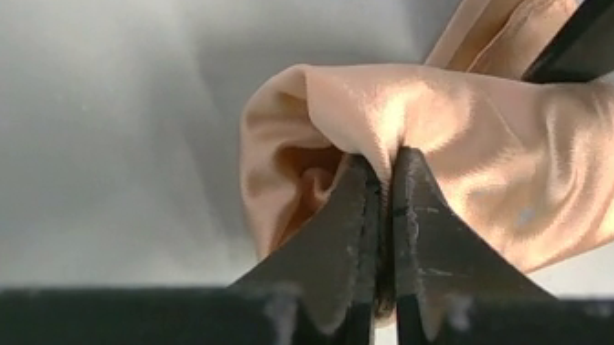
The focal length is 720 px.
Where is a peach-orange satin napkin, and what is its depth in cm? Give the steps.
Location: (554, 170)
Endpoints: (454, 14), (542, 266)
Apparent size = sqrt((542 - 454)^2 + (266 - 14)^2) = 267 px
Real size ≈ 6.9 cm
Distance = focal length * real size / apparent size = 720 * 6.9 / 267 = 18.6 cm
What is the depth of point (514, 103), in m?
0.171
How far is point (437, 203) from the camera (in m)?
0.110
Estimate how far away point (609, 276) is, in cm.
29.1
